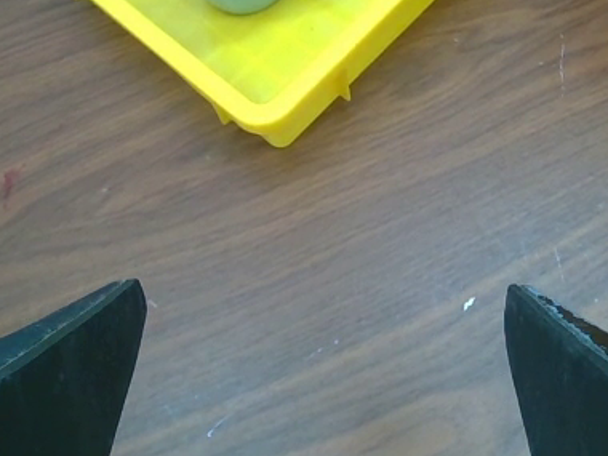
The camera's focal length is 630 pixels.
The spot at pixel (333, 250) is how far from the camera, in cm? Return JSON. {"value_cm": 35.0}
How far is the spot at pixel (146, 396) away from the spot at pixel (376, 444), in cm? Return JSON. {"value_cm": 12.3}
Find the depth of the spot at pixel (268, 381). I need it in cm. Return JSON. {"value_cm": 33.2}
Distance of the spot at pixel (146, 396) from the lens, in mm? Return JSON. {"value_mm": 339}
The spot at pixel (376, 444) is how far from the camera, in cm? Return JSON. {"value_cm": 31.4}
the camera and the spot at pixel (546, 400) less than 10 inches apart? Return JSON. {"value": true}
